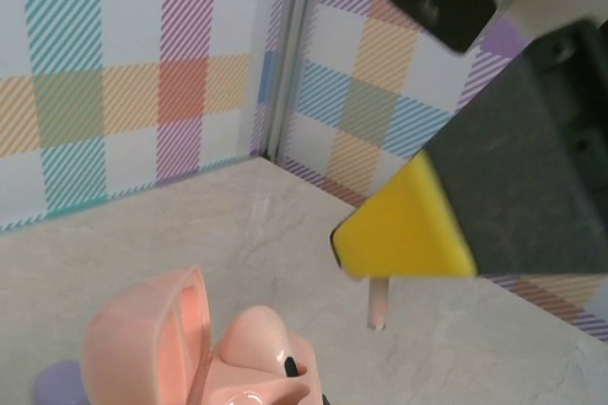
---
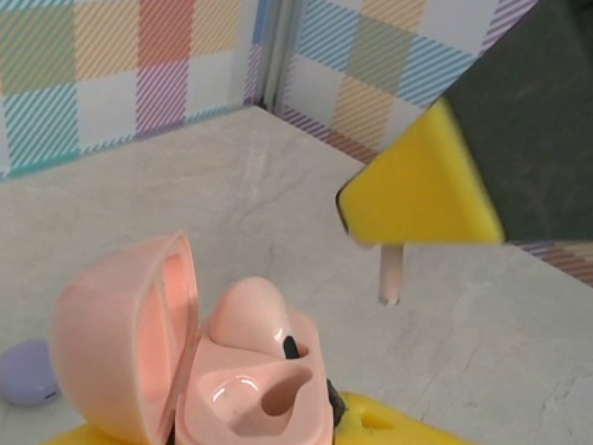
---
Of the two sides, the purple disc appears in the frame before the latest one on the left.
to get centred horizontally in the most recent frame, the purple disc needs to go right.
